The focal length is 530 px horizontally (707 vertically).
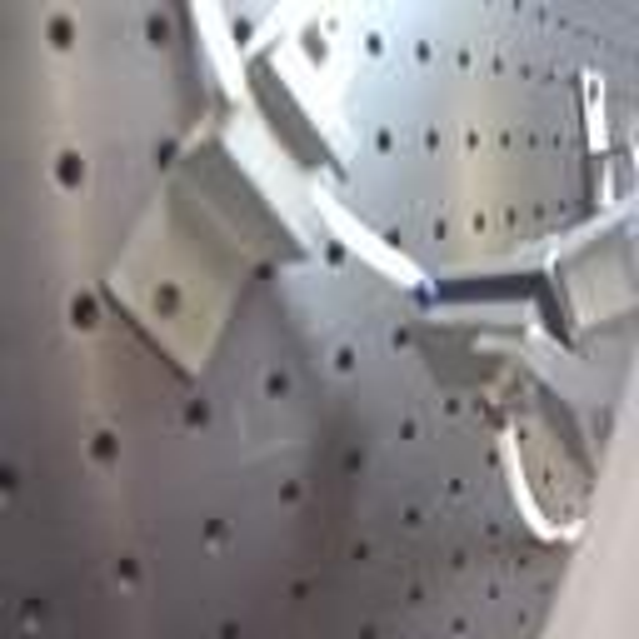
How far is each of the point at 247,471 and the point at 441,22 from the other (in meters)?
0.147

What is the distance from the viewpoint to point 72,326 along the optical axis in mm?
114

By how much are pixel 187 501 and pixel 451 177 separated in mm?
132

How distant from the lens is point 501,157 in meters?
0.218

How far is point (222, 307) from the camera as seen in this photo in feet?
0.444

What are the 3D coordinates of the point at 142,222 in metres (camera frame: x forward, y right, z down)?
(0.121, -0.044, -0.018)

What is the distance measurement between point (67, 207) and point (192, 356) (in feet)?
0.138

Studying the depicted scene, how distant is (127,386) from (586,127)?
0.878 ft

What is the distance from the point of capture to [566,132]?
25.8 centimetres

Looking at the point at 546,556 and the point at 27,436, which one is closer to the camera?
the point at 27,436

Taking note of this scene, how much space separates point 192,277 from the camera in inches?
5.12

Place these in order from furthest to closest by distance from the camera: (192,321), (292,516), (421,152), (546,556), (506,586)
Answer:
(546,556) > (506,586) > (421,152) > (292,516) > (192,321)

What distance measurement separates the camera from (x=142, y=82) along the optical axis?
12.2 cm

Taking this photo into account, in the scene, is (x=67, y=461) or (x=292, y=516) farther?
(x=292, y=516)

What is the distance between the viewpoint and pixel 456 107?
198 mm

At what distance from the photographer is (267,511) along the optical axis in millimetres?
150

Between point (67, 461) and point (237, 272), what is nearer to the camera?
point (67, 461)

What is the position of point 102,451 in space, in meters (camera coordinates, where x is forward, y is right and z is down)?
(0.126, -0.057, 0.025)

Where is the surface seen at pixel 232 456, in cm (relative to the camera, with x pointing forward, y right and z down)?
(14.2, -2.5, 2.8)

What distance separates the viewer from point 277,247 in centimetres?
12.6

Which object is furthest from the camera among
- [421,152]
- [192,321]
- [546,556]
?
[546,556]

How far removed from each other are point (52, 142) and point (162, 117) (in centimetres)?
2.9

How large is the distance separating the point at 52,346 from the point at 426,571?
0.150 m
